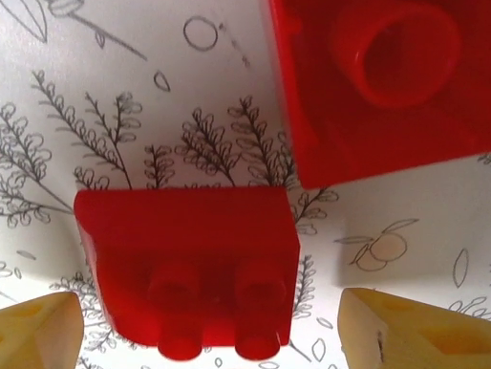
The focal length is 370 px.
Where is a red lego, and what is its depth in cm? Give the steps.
Position in the image: (189, 266)
Edge pixels: (95, 276), (296, 272)
Span in the image = sqrt((296 - 95)**2 + (276 - 272)**2) = 201 px
True span ~ 4.1 cm
Distance = focal length * true span / span in the image = 370 * 4.1 / 201 = 7.5 cm
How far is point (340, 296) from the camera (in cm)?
10.2
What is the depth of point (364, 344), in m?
0.081
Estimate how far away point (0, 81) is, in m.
0.073
